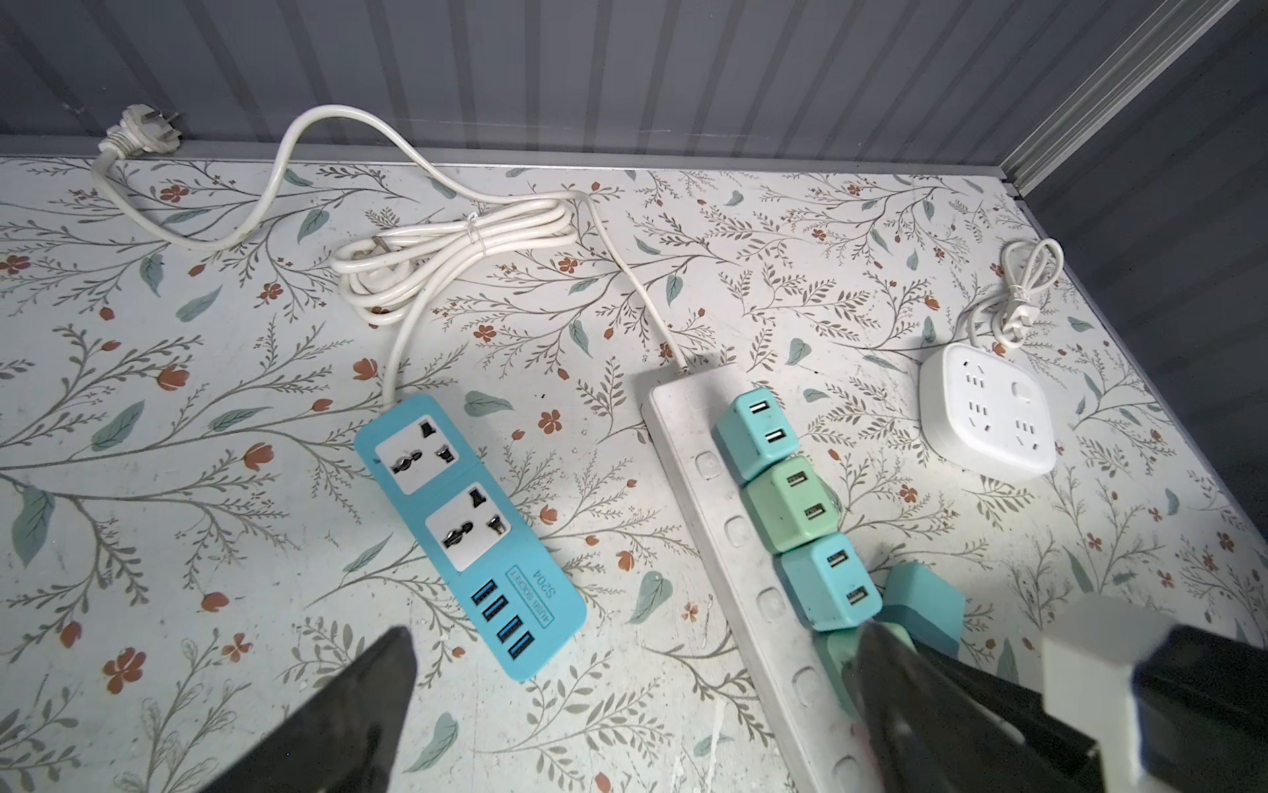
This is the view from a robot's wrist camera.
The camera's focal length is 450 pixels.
Rotate this picture by 180°. Which side is the blue power strip on relative to the plug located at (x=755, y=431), right or left?
right
To tow the plug over to the blue power strip, which way should the robot drag it, right or left?
left
